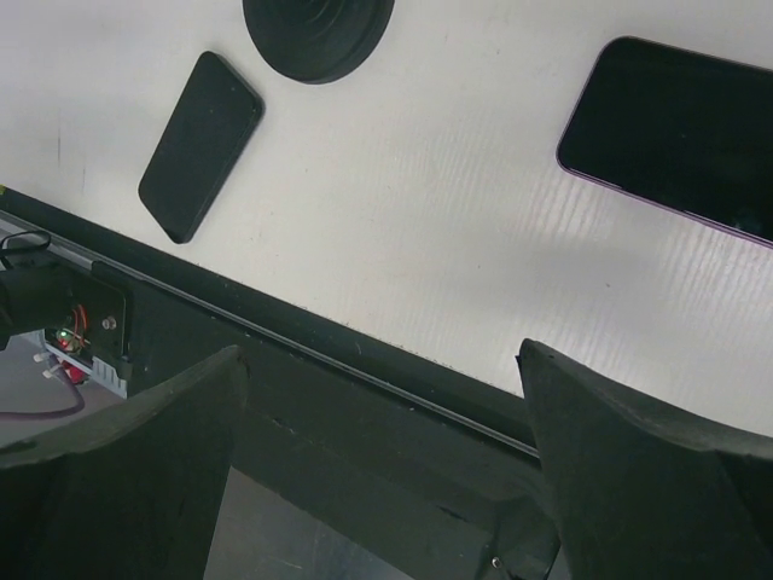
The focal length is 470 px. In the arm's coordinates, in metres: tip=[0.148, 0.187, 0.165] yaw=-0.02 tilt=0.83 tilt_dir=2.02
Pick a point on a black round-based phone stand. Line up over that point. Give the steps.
Black round-based phone stand: at (312, 41)
Where the gripper would land: (500, 287)
Error right in the picture ≈ -0.123 m
Error up in the picture ≈ 0.155 m
Picture right, in the arm's axes = (cos(yaw), sin(yaw)) = (cos(-0.02), sin(-0.02)) = (1.000, -0.020)
Picture up, in the arm's axes = (-sin(yaw), cos(yaw)) = (0.020, 1.000)
Move = error right × picture right + error up × picture up = -0.123 × (1.000, -0.020) + 0.155 × (0.020, 1.000) = (-0.120, 0.157) m
Target = tip + move = (0.148, 0.187) + (-0.120, 0.157) = (0.028, 0.344) m
Distance to move = √((-0.120)² + 0.157²) = 0.198 m
Already lined up (within 0.02 m)? 0.198 ≥ 0.02, so no
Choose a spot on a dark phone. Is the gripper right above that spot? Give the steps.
Dark phone: at (219, 111)
Where the gripper would land: (500, 287)
Error right in the picture ≈ -0.215 m
Error up in the picture ≈ 0.122 m
Picture right, in the arm's axes = (cos(yaw), sin(yaw)) = (cos(-0.02), sin(-0.02)) = (1.000, -0.020)
Picture up, in the arm's axes = (-sin(yaw), cos(yaw)) = (0.020, 1.000)
Move = error right × picture right + error up × picture up = -0.215 × (1.000, -0.020) + 0.122 × (0.020, 1.000) = (-0.213, 0.126) m
Target = tip + move = (0.148, 0.187) + (-0.213, 0.126) = (-0.065, 0.313) m
Distance to move = √((-0.213)² + 0.126²) = 0.247 m
Lined up (within 0.02 m)? 0.247 ≥ 0.02, so no
